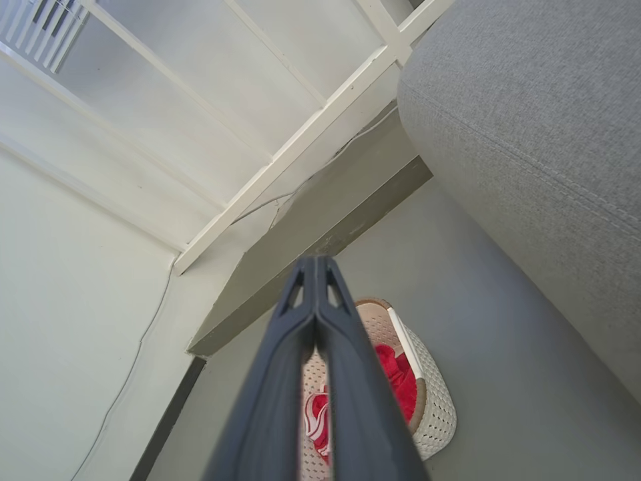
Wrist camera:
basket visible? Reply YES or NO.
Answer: YES
